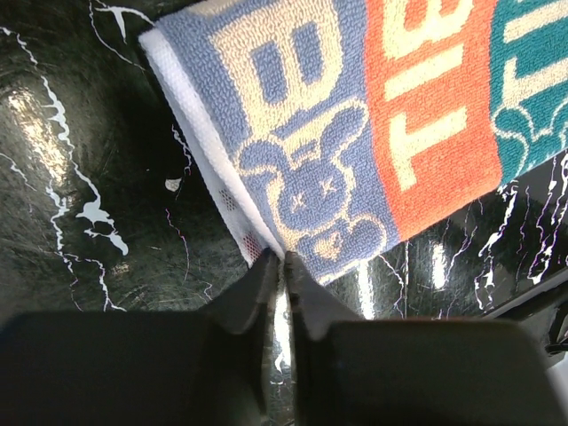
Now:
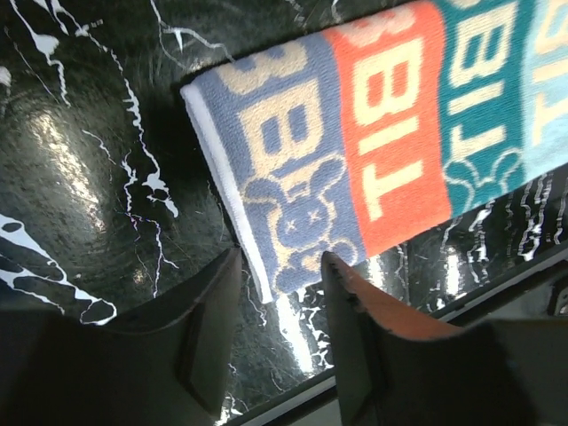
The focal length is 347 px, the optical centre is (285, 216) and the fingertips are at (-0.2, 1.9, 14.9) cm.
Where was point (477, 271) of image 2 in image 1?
[482, 298]
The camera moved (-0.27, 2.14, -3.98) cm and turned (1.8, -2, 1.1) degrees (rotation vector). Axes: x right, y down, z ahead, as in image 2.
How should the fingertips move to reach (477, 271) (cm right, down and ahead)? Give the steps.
Match in image 1: (482, 298)
Lens distortion: small
With the camera's turn undone = (482, 298) rotated by (-1.8, 2, -1.1) degrees = (502, 307)
Disparity in y = 307 - 271 = 36 px
Pixels from centre = 307 - 216 = 91 px
Depth = (focal length × move down - pixels from centre × move ahead) / disparity = (347 × 2.14 - 91 × (-3.98)) / 36 = (742.58 - (-362.18)) / 36 = 1104.76 / 36 = 30.7 cm
Right of the camera ≈ 17.3 cm
Down from the camera ≈ 4.9 cm
From the fingertips = (right, down, depth) - fingertips = (17.3, 4.9, 30.7) - (-0.2, 1.9, 14.9) = (17.5, 3.0, 15.8) cm
Would the fingertips close on that exact spot? no
